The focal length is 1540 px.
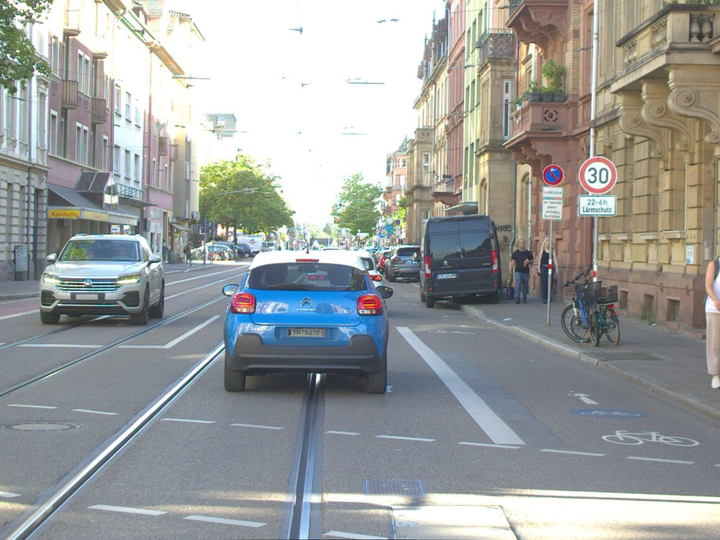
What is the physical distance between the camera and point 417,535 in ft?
27.8

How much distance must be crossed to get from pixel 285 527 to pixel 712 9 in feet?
60.4

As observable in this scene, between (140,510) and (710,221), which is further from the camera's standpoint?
(710,221)

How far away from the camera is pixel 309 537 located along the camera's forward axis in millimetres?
8370

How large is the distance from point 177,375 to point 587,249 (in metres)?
25.2

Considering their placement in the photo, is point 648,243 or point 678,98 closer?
point 678,98

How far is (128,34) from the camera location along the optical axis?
79.1 m

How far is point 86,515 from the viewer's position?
8.66m

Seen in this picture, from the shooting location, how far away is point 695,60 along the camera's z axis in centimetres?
2483

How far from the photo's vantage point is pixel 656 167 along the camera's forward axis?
32425mm

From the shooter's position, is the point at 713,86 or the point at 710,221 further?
the point at 710,221

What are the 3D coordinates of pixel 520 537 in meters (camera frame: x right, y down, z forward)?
(0.87, 1.43, 8.35)

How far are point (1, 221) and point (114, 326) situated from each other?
25060mm

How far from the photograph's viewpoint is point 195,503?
9187 millimetres

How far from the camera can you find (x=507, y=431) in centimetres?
1314

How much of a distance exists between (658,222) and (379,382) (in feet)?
58.4

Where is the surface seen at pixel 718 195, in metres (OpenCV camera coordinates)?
(6.22, -1.29, 26.86)

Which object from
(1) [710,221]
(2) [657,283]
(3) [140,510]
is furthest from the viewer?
(2) [657,283]

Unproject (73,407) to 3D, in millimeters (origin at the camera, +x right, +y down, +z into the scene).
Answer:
(-2598, 1241, 13931)

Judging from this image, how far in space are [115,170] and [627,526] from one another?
206 ft

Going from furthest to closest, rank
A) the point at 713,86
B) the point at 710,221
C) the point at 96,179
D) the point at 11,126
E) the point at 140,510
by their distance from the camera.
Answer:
the point at 96,179, the point at 11,126, the point at 710,221, the point at 713,86, the point at 140,510

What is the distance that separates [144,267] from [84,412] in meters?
15.5

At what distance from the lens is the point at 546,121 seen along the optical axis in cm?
4207
